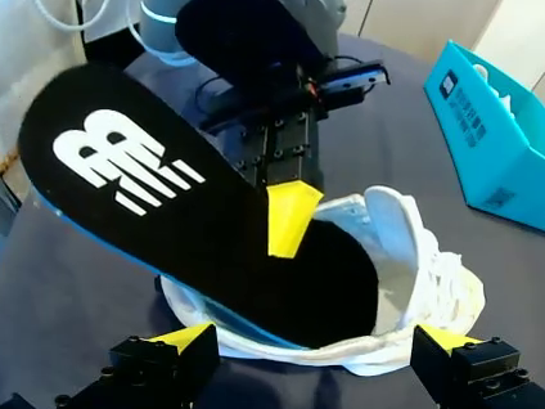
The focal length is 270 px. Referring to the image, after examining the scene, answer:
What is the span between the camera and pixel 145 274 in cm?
23.8

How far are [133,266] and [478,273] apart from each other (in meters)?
0.41

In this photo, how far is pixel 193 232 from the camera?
4.08 inches

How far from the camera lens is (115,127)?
0.08 metres

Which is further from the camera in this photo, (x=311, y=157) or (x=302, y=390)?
(x=302, y=390)

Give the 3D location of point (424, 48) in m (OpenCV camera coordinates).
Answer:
(0.881, -1.002, 1.277)

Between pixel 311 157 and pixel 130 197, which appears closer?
pixel 130 197

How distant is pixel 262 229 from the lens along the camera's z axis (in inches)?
5.12

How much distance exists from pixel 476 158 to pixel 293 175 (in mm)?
353

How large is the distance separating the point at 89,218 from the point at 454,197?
418 mm

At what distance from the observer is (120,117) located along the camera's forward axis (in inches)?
3.23

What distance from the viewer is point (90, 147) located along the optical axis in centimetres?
7.5

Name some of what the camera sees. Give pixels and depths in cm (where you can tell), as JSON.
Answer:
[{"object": "shoe", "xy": [414, 246]}, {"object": "insole", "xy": [144, 194], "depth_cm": 9.0}]

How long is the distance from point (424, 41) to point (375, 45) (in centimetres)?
102.3

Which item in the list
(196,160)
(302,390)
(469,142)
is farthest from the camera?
(469,142)

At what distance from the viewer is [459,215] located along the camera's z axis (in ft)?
1.04

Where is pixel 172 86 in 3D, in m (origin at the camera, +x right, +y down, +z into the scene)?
(-0.177, -0.203, 0.416)

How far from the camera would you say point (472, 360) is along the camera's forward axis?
0.05 metres
